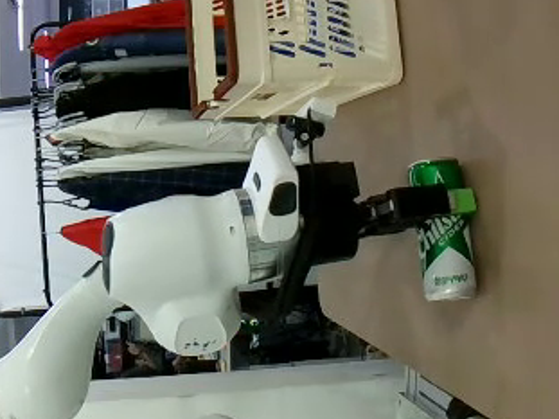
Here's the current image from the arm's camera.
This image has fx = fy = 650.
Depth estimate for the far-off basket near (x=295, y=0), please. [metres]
0.72 m

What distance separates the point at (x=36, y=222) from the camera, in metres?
2.69 m

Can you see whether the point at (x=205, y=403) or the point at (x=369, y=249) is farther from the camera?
The point at (x=205, y=403)

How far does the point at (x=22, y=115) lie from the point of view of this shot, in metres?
2.75 m

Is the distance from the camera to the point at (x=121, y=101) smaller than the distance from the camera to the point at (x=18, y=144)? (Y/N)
Y

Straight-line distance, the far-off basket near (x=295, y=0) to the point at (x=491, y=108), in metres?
0.27 m

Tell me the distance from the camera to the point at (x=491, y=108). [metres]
0.58 m

